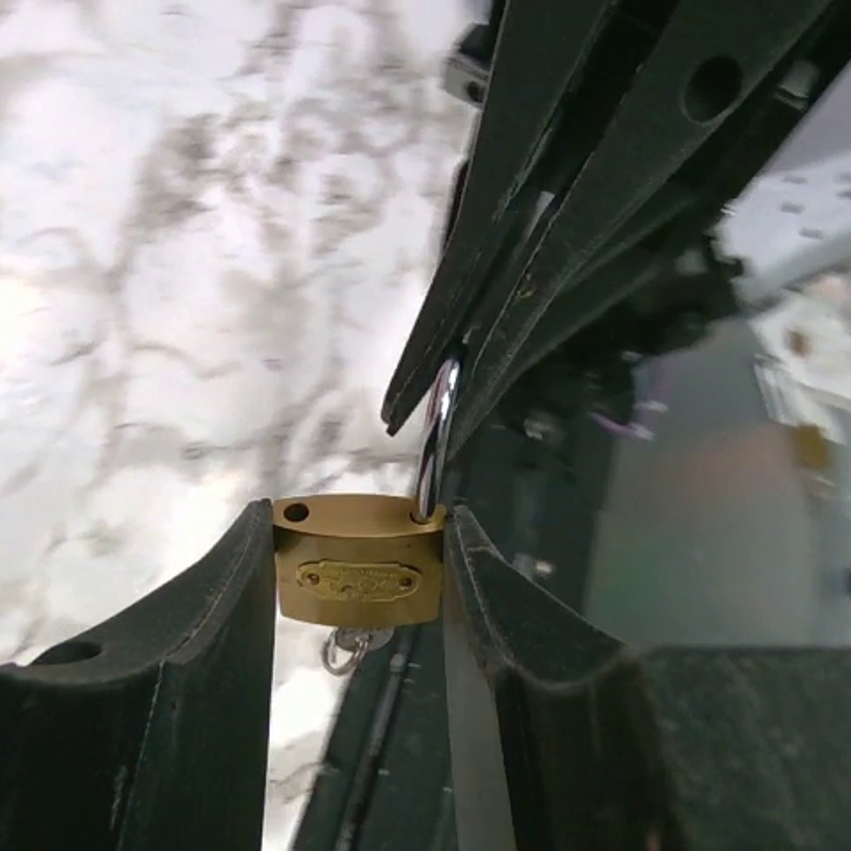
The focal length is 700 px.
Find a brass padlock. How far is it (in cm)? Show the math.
Location: (357, 559)
Endpoints: (359, 495), (359, 626)
Span in pixels = 626 - 495 = 131 px
True span: about 2.9 cm
Depth = focal length * true span / span in pixels = 700 * 2.9 / 131 = 15.5 cm
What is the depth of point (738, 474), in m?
0.66
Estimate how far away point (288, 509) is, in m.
0.15
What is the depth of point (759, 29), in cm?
10.4
